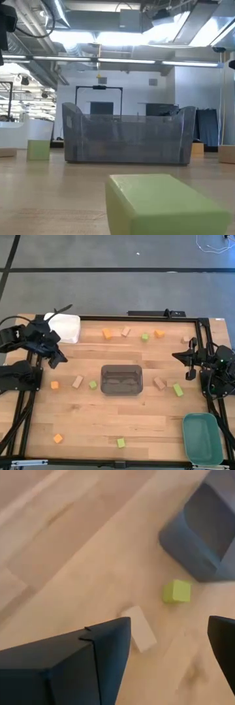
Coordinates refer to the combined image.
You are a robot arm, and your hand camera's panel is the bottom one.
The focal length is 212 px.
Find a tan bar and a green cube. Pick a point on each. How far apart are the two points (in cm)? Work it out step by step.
Tan bar: pixel (139, 628), depth ≈ 29.6 cm
Green cube: pixel (177, 592), depth ≈ 30.8 cm
Gap in the image plane ≈ 7.5 cm
Depth gap = 30.8 - 29.6 = 1.2 cm
Straight-line distance = √(gap in the image plane² + depth gap²) = √(7.5² + 1.2²) = 7.6 cm
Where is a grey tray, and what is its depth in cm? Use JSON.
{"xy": [215, 532], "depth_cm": 39.6}
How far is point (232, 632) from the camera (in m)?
0.087
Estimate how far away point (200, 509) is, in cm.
38.7
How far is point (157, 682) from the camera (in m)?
0.301
